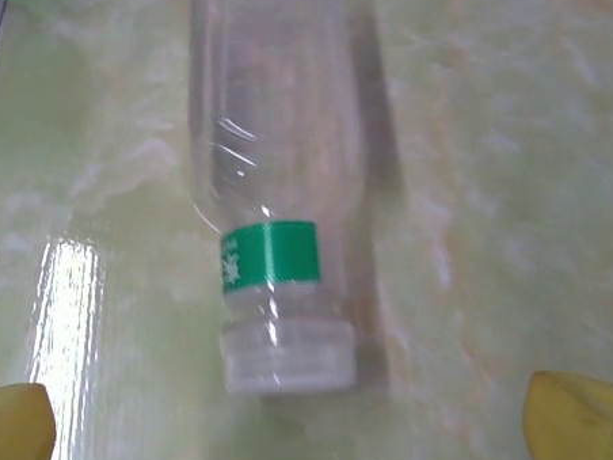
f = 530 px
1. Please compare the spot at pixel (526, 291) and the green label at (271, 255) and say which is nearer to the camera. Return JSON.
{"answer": "green label at (271, 255)"}
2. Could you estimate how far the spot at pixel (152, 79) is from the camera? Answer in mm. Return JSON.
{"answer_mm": 227}
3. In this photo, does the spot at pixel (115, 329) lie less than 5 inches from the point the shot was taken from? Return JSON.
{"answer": false}
